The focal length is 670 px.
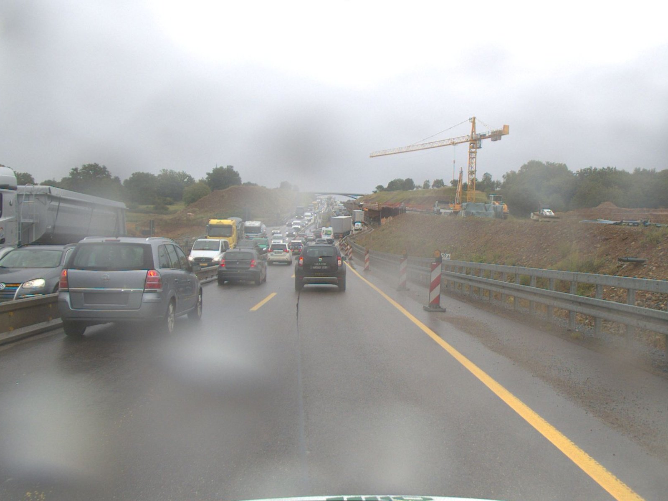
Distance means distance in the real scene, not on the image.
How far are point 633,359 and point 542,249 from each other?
28.5m

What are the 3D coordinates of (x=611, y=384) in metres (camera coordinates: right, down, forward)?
(3.28, 1.51, 7.95)

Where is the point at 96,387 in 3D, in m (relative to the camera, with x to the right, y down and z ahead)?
(-3.52, 1.94, 10.04)

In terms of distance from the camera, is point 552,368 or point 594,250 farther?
point 594,250

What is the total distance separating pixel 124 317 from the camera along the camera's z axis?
1015cm

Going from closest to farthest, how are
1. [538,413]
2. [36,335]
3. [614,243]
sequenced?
1. [538,413]
2. [36,335]
3. [614,243]

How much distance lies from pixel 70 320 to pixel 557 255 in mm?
28796

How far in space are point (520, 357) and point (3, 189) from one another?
1519cm

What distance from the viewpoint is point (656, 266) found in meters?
23.6

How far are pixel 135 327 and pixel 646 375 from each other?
7151mm

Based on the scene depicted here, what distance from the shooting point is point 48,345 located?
1017 centimetres

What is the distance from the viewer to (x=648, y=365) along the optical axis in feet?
31.0

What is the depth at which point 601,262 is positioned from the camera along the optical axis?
28296mm

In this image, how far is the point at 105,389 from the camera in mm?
10075

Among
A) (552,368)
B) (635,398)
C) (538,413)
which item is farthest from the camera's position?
(552,368)

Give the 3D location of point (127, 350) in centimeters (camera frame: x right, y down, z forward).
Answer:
(-309, 143, 1015)

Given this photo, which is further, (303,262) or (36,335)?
(303,262)

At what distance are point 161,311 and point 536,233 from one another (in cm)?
3583

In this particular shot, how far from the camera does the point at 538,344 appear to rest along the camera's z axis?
36.4 ft

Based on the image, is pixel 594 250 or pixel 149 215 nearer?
pixel 149 215

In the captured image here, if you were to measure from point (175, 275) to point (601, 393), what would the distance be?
6.32m

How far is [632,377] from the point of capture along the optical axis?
837 centimetres

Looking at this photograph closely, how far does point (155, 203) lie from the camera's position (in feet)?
33.9
